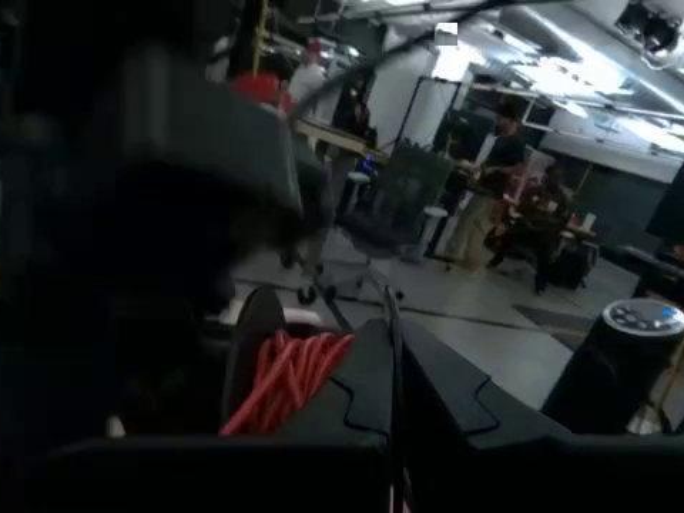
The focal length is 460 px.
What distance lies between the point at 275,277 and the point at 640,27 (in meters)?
4.001

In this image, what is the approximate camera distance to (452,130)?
416.5cm

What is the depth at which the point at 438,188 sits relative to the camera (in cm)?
316.2

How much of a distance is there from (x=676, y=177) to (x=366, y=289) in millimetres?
1946

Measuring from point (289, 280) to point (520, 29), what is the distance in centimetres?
370.8

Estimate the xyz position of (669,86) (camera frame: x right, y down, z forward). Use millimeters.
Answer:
(3329, -1734, 4642)

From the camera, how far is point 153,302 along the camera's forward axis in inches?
5.66

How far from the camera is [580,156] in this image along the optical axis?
17.121ft

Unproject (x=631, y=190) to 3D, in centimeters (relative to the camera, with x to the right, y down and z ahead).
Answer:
(303.0, -69.2, 477.8)

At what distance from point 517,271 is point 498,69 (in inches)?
91.49

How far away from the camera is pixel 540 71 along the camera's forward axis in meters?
5.258

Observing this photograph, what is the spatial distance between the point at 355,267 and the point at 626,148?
140.19 inches

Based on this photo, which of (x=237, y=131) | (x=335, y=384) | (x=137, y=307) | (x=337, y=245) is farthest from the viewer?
(x=337, y=245)

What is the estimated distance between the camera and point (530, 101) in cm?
539.4

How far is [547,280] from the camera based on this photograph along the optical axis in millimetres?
5138

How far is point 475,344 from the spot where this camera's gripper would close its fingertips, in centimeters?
320.5

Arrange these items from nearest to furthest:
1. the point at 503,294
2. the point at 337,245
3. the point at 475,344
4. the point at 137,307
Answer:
the point at 137,307 < the point at 475,344 < the point at 337,245 < the point at 503,294

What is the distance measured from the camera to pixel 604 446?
35 mm

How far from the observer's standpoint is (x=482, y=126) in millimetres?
4135

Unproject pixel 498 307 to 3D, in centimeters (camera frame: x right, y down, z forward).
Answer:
(136.4, 44.3, 403.3)

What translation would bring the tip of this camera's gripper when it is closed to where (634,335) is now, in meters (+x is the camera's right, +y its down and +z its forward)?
(0.467, 0.111, 0.638)

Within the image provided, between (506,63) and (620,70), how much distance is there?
1169 mm

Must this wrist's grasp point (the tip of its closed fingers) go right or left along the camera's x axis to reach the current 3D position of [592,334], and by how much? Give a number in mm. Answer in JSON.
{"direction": "right", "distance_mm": 435}

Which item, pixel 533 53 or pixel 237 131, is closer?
pixel 237 131

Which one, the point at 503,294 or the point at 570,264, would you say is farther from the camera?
the point at 570,264

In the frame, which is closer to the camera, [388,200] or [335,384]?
[335,384]

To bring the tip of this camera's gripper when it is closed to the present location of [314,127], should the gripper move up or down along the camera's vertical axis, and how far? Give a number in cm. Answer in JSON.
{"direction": "up", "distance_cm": 69.0}
